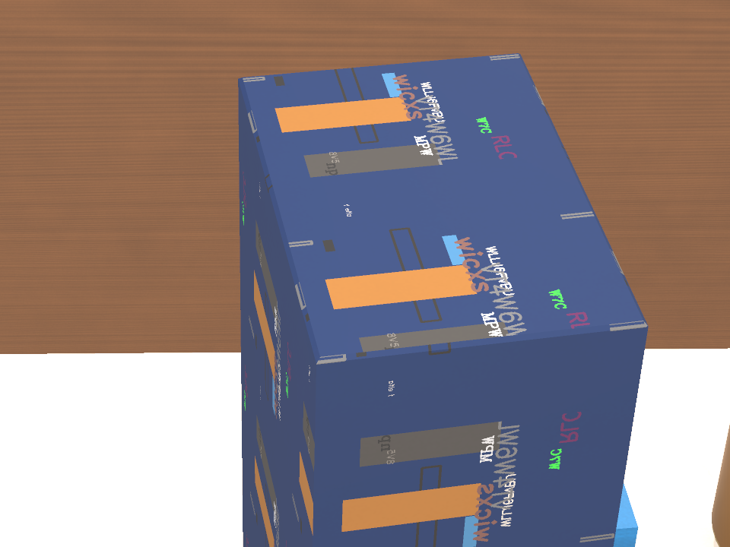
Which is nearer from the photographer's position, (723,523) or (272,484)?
(272,484)

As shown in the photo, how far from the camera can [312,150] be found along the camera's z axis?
0.401 metres

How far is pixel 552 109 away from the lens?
38.13 inches

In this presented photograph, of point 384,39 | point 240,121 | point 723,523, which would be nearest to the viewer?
point 240,121

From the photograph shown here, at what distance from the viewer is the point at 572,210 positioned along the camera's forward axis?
38.9 cm

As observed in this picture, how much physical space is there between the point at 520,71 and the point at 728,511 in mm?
175

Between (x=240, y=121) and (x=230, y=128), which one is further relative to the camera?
(x=230, y=128)

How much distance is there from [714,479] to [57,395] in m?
0.194

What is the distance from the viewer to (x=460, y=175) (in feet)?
1.301

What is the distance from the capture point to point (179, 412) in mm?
600

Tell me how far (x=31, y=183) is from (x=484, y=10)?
0.769ft

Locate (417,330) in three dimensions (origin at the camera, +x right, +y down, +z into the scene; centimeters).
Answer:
(0.9, 1.0, 36.1)

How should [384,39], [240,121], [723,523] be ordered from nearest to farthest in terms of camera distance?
[240,121]
[723,523]
[384,39]

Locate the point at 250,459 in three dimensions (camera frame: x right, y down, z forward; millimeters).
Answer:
(-27, 43, 473)

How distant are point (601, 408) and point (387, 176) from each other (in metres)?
0.062

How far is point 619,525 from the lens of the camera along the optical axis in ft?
1.737

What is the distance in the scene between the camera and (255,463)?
0.463 m

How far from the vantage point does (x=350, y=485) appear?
1.232 feet

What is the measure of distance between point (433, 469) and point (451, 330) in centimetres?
3.1

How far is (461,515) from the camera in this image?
1.269 ft

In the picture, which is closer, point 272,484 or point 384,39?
point 272,484

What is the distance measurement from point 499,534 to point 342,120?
0.291 feet

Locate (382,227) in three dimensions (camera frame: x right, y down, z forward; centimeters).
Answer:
(0.3, -0.9, 38.3)
